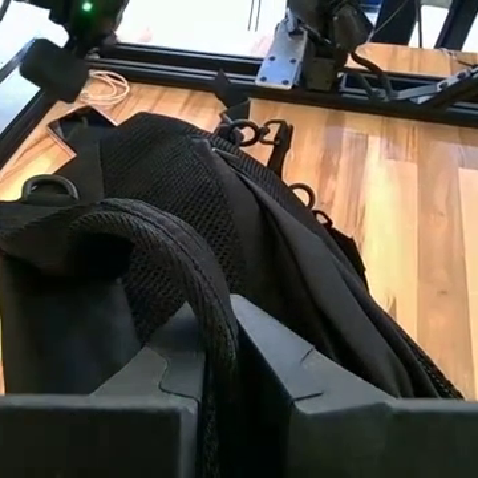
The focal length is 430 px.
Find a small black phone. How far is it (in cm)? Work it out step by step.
Position in the image: (85, 125)
Endpoints: (57, 141), (105, 115)
Size in pixels = √((105 − 57)² + (141 − 115)²) = 55 px
Real size ≈ 7.8 cm
Depth = focal length × real size / size in pixels = 430 × 7.8 / 55 = 61.0 cm
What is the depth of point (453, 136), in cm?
55.0
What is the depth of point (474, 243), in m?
0.444
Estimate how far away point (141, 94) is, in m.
0.652
